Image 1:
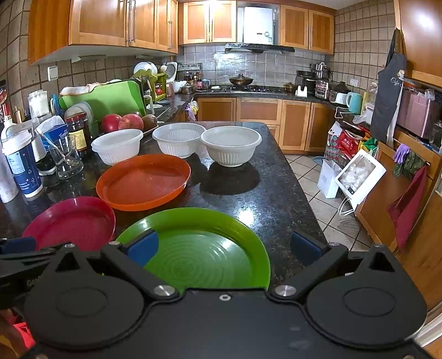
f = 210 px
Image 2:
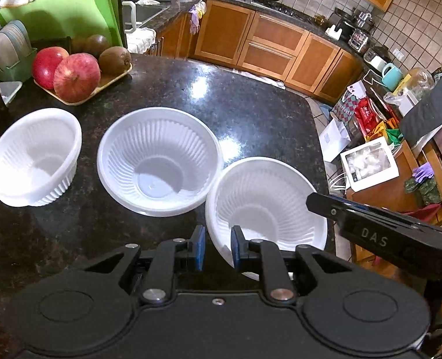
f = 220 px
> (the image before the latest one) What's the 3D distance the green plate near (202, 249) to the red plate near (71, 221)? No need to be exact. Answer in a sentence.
The distance is about 234 mm.
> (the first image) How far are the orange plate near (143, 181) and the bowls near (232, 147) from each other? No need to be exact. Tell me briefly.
Straight line: 184 mm.
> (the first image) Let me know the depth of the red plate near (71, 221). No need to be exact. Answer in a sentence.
The depth is 280 mm.
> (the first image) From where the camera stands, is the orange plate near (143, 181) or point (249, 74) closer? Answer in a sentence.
The orange plate near (143, 181) is nearer the lens.
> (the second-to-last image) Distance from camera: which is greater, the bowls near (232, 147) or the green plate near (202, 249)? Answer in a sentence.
The bowls are the more distant one.
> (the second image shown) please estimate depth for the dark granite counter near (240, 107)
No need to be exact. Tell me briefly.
Close to 368 mm.
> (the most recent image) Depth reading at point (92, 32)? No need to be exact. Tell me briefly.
About 355 mm.
